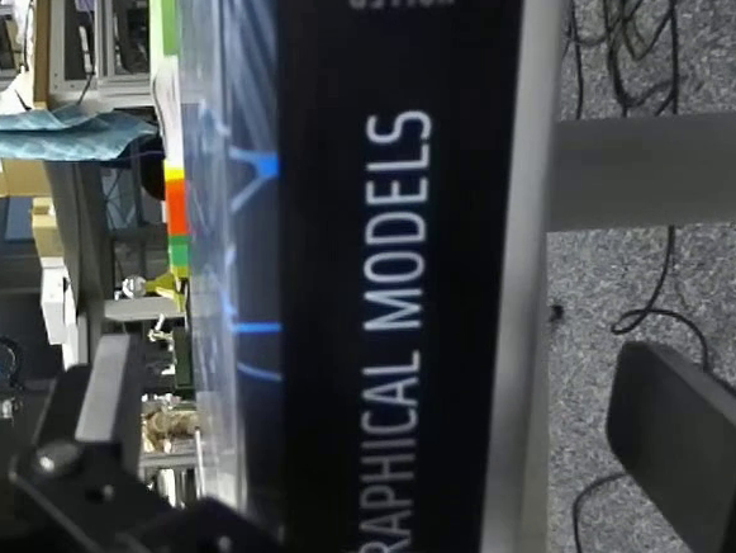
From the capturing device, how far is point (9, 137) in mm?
1875

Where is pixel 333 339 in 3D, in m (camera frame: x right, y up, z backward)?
(-0.005, -0.009, -0.132)

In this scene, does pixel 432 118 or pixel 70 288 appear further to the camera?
pixel 70 288

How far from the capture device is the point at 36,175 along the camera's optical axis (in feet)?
10.256

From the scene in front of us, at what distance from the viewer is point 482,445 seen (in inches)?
5.67

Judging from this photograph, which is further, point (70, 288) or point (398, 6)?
point (70, 288)

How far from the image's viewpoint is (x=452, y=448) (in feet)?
0.469

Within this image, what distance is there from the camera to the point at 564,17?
12.3 cm

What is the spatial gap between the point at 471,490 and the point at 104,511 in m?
0.066

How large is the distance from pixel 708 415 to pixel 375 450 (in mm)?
48

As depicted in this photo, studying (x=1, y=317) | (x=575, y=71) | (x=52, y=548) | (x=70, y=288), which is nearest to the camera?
(x=52, y=548)

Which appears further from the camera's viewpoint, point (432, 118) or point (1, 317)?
point (1, 317)

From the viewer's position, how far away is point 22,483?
0.347 ft

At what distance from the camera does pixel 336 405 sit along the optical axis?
136mm

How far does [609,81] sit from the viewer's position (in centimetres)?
148.7

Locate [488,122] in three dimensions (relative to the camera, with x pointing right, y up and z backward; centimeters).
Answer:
(1.6, 2.1, -12.5)

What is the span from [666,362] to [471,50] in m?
0.063

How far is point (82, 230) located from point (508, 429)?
322.8 cm

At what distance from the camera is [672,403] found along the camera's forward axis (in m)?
0.149

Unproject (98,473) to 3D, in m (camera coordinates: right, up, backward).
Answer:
(-0.035, -0.026, -0.110)

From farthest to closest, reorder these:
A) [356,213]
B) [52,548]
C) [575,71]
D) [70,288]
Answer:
1. [70,288]
2. [575,71]
3. [356,213]
4. [52,548]
